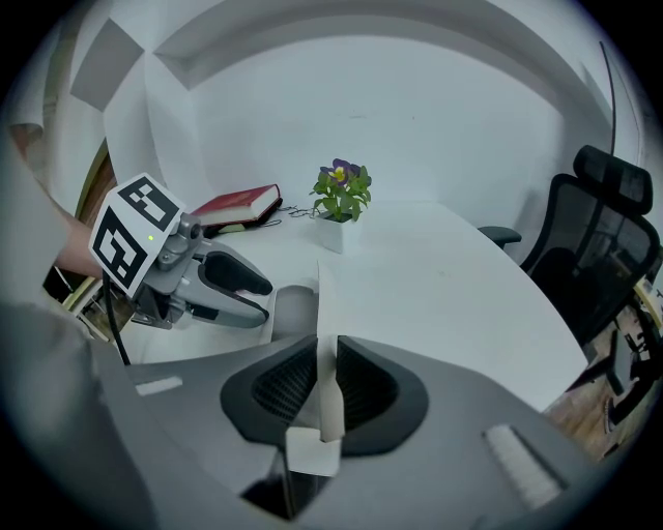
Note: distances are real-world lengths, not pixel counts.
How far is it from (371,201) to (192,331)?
57.1 centimetres

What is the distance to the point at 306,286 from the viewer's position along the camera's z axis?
23.2 cm

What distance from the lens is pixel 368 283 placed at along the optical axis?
224mm

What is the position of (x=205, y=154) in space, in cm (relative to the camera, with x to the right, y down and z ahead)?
(-46.1, -40.2, 42.2)

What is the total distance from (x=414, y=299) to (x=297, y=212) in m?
0.446

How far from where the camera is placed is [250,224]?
0.440 m

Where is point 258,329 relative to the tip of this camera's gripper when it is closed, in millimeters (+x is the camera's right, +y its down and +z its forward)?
(-81, 31, 70)

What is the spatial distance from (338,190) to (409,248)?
0.554ft

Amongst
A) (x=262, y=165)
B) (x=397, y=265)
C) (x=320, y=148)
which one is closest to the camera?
(x=397, y=265)

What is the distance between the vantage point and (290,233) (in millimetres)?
390

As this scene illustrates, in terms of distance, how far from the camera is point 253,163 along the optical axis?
450mm

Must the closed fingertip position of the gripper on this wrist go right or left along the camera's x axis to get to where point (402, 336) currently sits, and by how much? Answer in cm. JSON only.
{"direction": "right", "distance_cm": 8.6}

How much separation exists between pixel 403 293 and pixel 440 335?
0.237 feet

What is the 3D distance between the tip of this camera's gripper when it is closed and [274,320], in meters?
0.093

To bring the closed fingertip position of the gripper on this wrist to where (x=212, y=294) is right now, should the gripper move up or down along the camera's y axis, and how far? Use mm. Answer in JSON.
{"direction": "up", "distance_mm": 22}

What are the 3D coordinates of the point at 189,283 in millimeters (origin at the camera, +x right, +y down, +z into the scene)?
(-134, 20, 119)

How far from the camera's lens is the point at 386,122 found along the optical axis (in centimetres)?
35.1

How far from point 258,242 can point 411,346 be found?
14.87 inches

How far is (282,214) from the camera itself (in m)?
0.512

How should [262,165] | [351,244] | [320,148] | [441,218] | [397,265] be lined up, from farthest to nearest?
[262,165]
[320,148]
[441,218]
[351,244]
[397,265]

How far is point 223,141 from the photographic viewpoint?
1.305 ft

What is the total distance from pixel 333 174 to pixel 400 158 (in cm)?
35.0

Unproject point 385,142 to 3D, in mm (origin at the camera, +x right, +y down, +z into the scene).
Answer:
(169, -362, 388)

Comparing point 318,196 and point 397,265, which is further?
point 318,196

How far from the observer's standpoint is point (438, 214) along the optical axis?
0.386 m

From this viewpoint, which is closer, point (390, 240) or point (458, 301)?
point (458, 301)

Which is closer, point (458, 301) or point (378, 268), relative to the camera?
point (458, 301)
